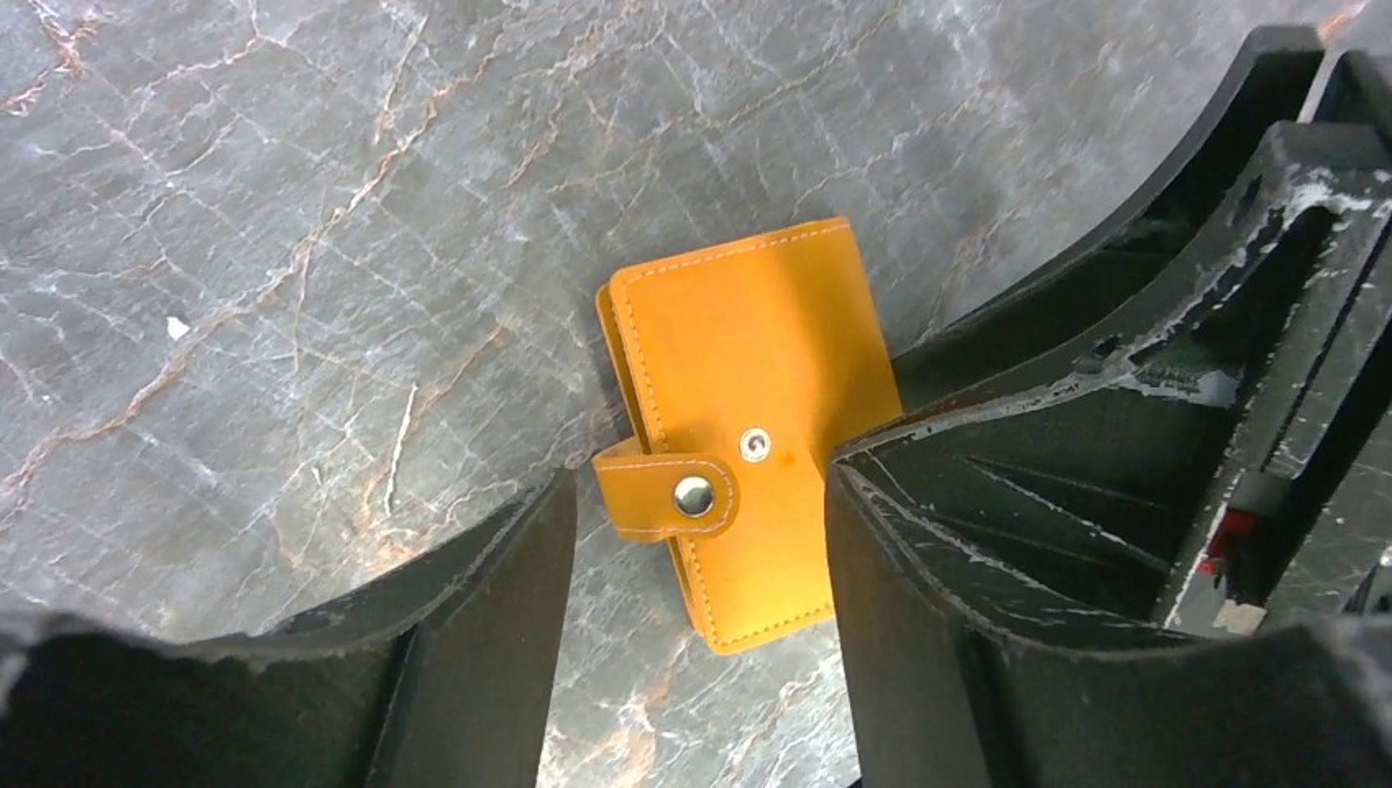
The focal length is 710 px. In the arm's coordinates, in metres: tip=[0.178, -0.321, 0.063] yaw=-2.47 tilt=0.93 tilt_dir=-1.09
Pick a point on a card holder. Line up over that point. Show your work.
Card holder: pixel (741, 324)
Where the gripper would land: (678, 477)
Offset right in the picture ≈ 0.018 m
Offset up in the picture ≈ 0.038 m
Picture right, in the arm's axes = (cos(yaw), sin(yaw)) = (cos(-2.47), sin(-2.47)) = (-0.783, -0.622)
Picture up, in the arm's axes = (-sin(yaw), cos(yaw)) = (0.622, -0.783)
Move = offset right * picture right + offset up * picture up = 0.018 * (-0.783, -0.622) + 0.038 * (0.622, -0.783) = (0.010, -0.041) m
Target = tip + move = (0.178, -0.321) + (0.010, -0.041) = (0.188, -0.362) m
Distance to move = sqrt(0.010^2 + (-0.041)^2) = 0.042 m
Lined up before the move (within 0.02 m)? 0.042 >= 0.02, so no
